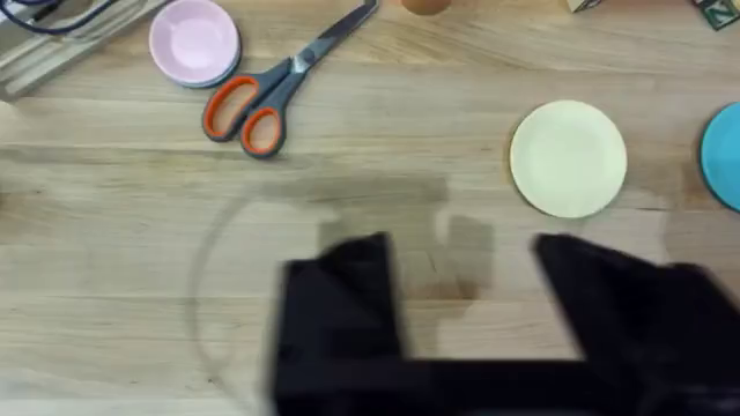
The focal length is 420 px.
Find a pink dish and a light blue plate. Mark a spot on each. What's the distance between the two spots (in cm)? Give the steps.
Pink dish: pixel (193, 34), depth ≈ 39.5 cm
Light blue plate: pixel (720, 143), depth ≈ 41.9 cm
Offset across the image ≈ 52.5 cm
Depth offset = 41.9 - 39.5 = 2.4 cm
Straight-line distance = √(offset across the image² + depth offset²) = √(52.5² + 2.4²) = 52.6 cm
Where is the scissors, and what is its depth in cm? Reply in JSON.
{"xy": [275, 84], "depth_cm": 39.6}
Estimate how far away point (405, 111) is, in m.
0.411
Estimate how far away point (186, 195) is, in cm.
39.6
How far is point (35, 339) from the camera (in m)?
0.383
